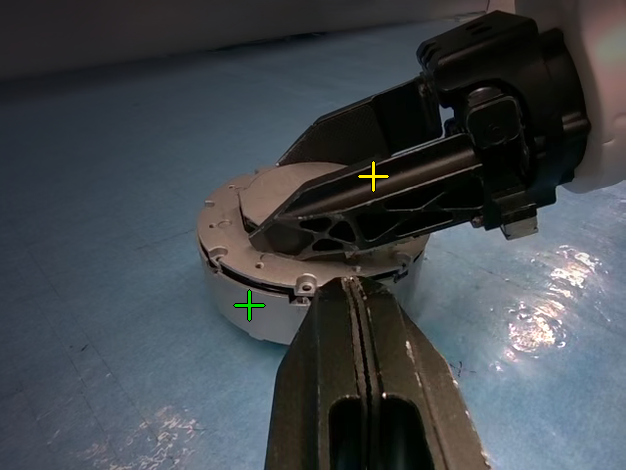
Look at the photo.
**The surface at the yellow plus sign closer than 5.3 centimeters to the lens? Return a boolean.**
false

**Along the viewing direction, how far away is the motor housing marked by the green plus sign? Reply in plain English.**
I'd say 12.6 centimeters.

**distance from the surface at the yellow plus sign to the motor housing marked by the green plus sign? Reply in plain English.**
It's about 5.8 centimeters.

